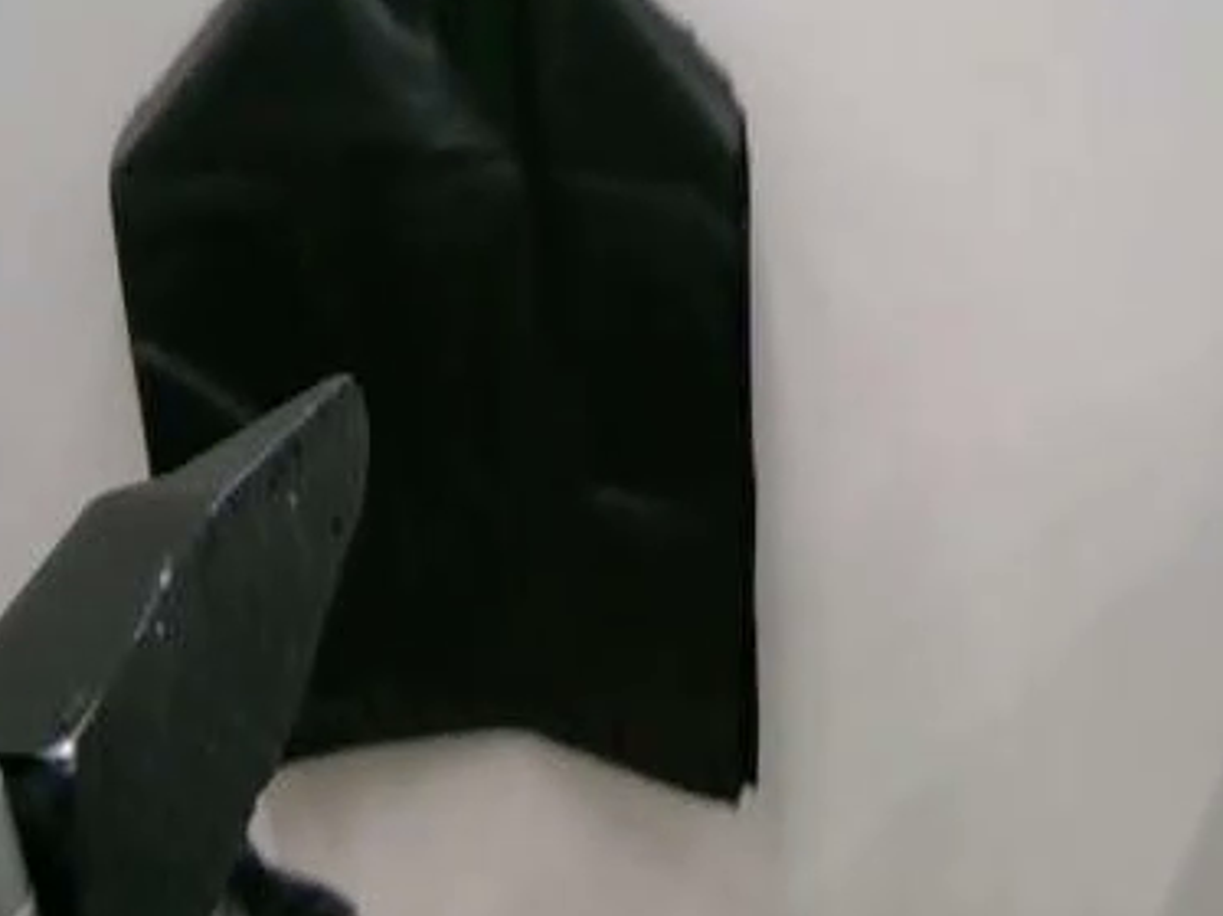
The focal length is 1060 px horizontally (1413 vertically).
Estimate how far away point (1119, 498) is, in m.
0.55
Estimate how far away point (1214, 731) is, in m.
0.57
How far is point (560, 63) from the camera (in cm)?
47.9
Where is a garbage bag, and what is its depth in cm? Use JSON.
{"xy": [436, 171], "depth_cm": 49.6}
